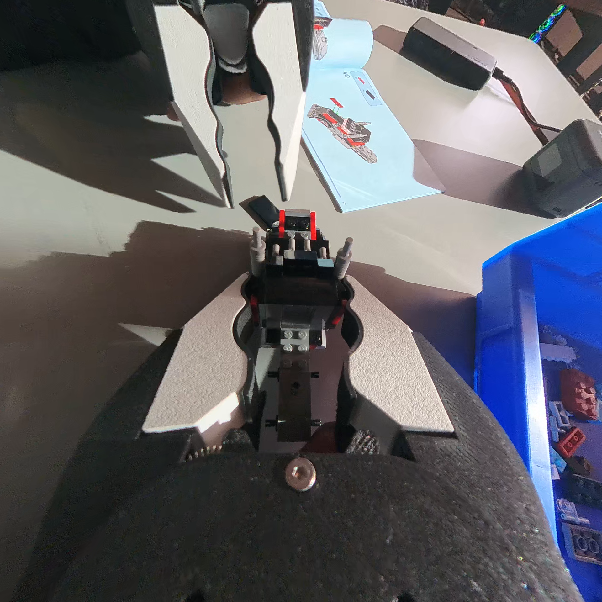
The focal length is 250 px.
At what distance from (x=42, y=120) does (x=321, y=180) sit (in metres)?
0.217

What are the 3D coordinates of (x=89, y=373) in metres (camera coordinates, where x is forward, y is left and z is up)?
(0.136, 0.114, -0.039)

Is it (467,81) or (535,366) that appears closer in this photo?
(535,366)

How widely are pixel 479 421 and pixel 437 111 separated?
0.387 metres

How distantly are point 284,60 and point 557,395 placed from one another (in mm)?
296

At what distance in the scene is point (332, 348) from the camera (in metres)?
0.170

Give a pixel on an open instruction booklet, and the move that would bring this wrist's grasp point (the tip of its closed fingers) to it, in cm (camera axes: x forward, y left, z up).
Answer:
(361, 140), offset (10.8, -6.4, 15.1)

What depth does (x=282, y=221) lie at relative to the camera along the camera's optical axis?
15.0cm

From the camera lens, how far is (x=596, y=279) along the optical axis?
168mm

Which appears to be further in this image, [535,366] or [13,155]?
[13,155]

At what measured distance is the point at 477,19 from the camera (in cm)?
269.6

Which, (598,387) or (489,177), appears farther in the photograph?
(489,177)

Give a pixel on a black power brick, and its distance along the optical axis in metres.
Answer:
(449, 55), 0.343 metres

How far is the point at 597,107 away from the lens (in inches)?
46.33

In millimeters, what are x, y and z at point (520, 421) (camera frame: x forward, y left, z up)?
(124, -108, -59)

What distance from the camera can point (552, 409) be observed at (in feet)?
0.589

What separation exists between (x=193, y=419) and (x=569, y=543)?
9.00 inches

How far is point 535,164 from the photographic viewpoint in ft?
0.928

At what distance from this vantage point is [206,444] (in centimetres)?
6.5
